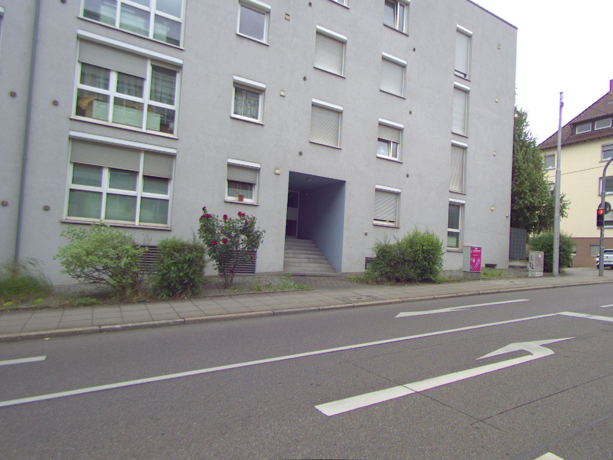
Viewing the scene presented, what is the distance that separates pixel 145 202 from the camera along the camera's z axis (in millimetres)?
11795

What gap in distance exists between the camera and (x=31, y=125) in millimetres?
10257

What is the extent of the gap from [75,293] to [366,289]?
751 cm

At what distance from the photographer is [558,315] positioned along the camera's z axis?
747cm

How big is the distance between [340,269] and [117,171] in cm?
833

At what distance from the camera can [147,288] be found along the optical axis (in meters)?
9.27

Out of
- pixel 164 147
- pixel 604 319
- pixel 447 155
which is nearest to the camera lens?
pixel 604 319

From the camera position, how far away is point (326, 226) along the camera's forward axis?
15.8 m

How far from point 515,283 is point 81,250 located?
1308 centimetres

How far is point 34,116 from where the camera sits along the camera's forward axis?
1030 cm

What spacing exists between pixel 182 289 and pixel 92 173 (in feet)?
14.7

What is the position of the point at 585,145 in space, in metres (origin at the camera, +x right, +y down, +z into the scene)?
(26.07, -7.59, 34.16)

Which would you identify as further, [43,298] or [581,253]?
[581,253]

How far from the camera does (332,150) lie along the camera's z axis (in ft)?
48.3

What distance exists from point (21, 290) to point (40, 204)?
2626 millimetres

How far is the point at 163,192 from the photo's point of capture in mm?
11954

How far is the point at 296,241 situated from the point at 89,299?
895cm

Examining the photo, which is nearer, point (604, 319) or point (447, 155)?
point (604, 319)

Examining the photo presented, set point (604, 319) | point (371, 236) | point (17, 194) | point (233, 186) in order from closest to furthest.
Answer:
point (604, 319) → point (17, 194) → point (233, 186) → point (371, 236)

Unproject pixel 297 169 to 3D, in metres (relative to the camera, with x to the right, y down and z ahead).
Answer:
(-0.31, -2.13, 13.96)

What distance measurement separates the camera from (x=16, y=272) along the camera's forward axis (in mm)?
9235

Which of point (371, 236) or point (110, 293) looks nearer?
point (110, 293)

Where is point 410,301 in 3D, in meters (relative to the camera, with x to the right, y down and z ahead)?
(2.72, 1.79, 9.75)
